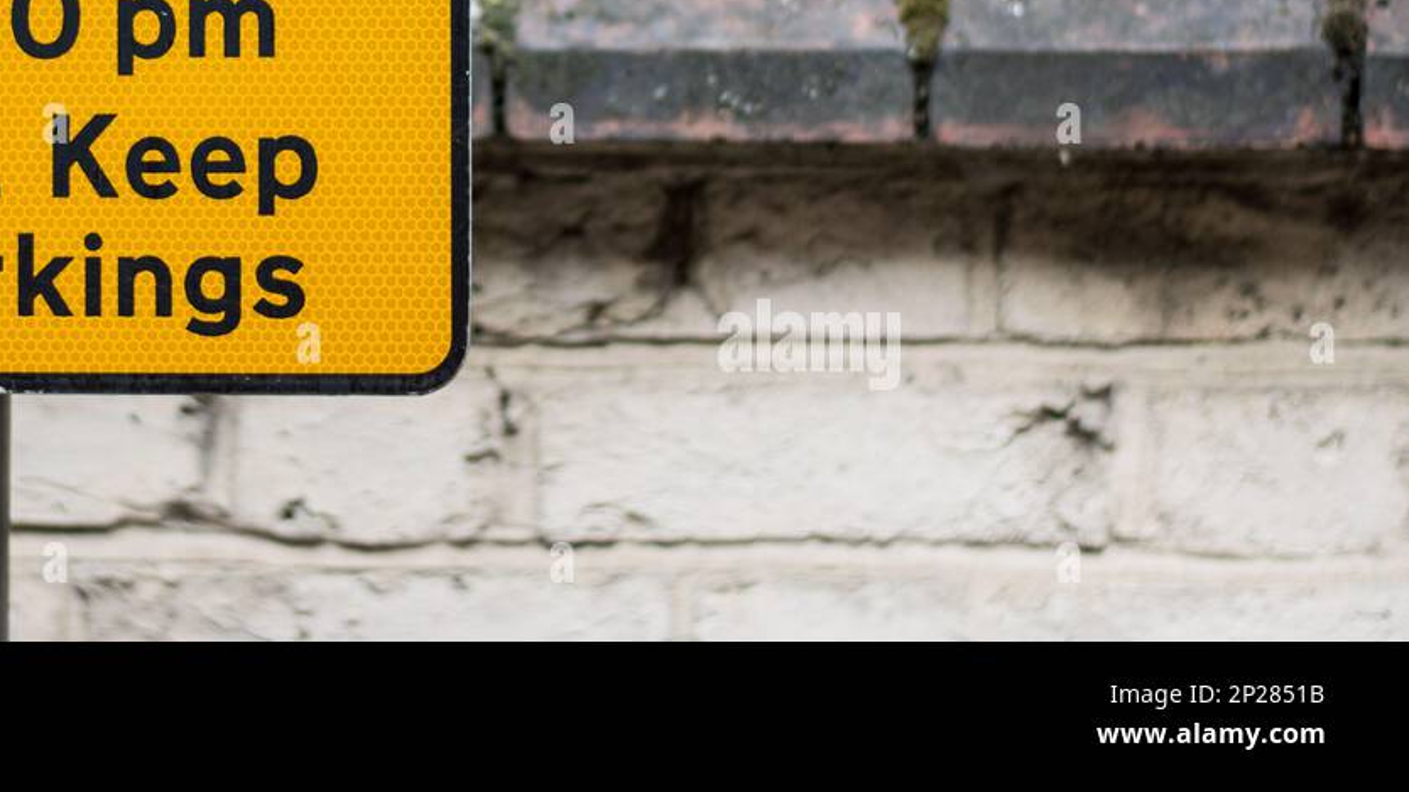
**Question:** How far off is the white painted brick at [367, 602] from whoever took this picture? (in metres) Number only.
**Answer:** 1.23

**Question:** From the image, estimate how long the white painted brick at [367, 602] really is. (in metres) Number only.
**Answer:** 0.23

